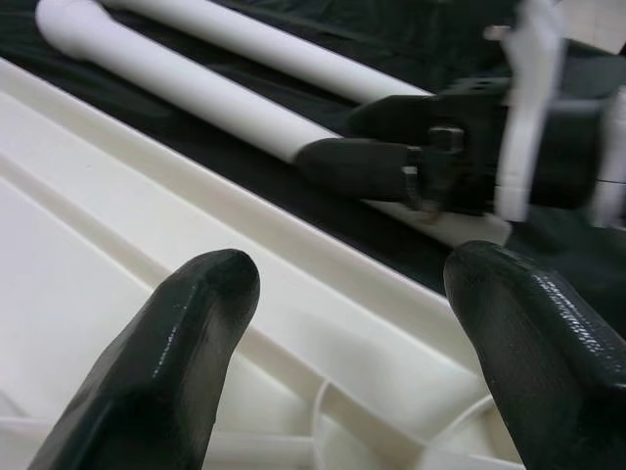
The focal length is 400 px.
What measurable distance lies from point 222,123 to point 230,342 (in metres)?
0.189

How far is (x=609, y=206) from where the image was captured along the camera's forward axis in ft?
0.501

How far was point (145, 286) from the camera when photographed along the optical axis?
159mm

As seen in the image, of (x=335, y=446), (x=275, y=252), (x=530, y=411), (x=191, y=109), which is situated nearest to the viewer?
(x=530, y=411)

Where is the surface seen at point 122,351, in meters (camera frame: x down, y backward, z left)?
(0.018, -0.060, 0.029)

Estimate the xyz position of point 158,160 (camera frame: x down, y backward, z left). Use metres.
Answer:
(-0.038, -0.204, 0.080)

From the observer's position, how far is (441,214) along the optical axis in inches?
7.68

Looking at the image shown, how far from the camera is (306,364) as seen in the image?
14.2cm

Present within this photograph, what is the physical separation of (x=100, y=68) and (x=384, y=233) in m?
0.235

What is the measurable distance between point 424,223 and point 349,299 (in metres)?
0.063

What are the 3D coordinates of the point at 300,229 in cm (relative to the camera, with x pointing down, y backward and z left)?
(-0.2, -17.5, 0.7)

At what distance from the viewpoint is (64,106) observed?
229 millimetres

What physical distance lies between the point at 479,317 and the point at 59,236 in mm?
173

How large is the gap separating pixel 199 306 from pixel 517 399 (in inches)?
2.28

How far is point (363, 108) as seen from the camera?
233 mm

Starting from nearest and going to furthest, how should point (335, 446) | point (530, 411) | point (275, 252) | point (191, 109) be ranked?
point (530, 411) < point (335, 446) < point (275, 252) < point (191, 109)

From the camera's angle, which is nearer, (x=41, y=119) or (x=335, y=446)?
(x=335, y=446)

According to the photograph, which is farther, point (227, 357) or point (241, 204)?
point (241, 204)

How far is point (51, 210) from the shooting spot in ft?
0.603

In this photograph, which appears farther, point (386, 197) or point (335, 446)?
point (386, 197)

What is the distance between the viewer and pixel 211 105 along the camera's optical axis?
0.244 m

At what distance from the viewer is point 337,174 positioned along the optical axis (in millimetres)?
194

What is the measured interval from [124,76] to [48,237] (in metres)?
0.149
